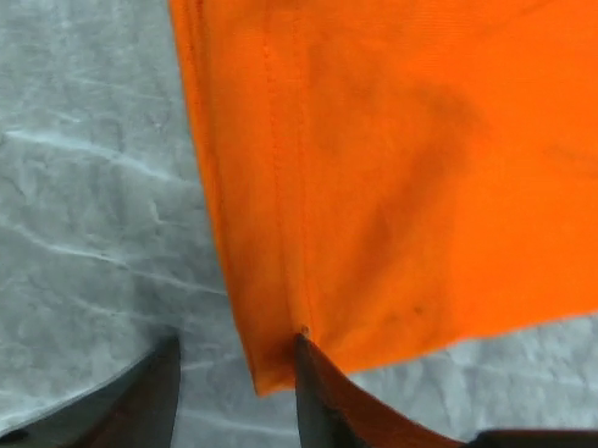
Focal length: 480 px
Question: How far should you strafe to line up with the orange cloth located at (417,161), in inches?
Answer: Around 1.9 inches right.

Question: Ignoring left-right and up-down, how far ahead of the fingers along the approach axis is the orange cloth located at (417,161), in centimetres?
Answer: Around 2.7 centimetres forward.

